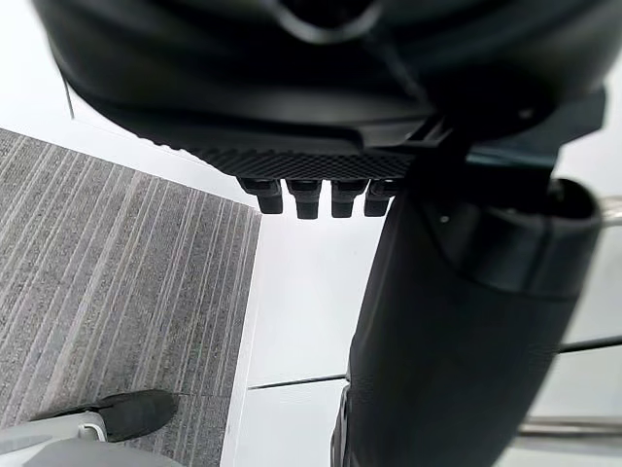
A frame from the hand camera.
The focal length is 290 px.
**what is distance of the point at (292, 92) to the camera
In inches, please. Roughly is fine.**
2

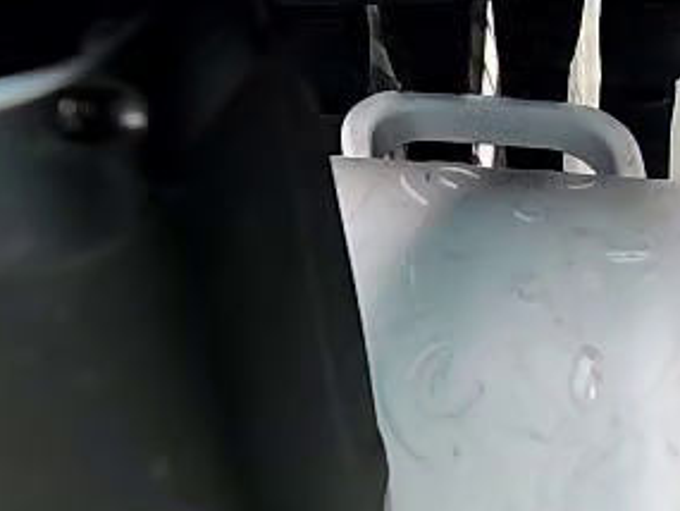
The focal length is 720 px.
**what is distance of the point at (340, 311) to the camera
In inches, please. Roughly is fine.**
3

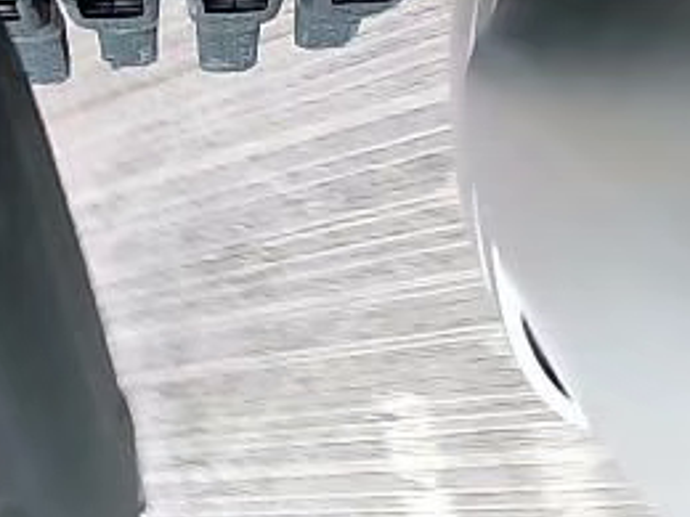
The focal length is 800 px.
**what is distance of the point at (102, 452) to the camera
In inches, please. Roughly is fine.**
3

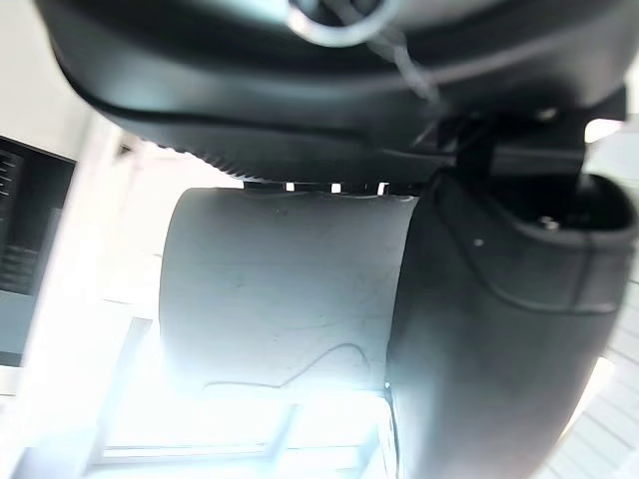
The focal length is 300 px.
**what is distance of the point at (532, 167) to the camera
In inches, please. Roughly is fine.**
2

